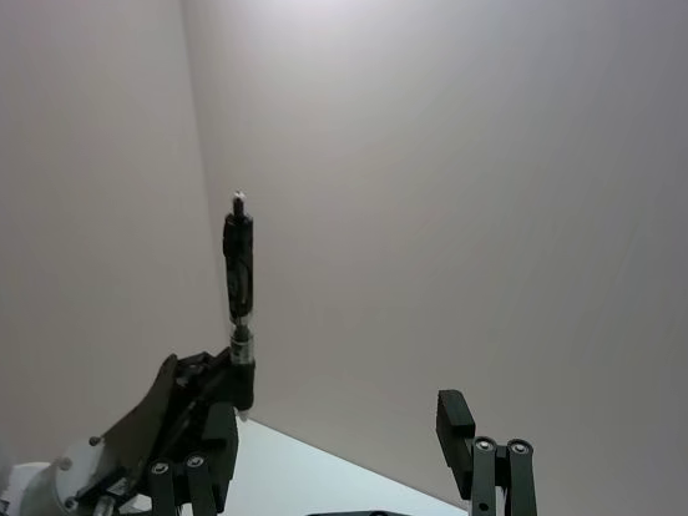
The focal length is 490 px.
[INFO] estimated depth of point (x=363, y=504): 70.4 cm
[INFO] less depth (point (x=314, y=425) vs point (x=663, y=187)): point (x=663, y=187)
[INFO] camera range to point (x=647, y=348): 47.8 cm
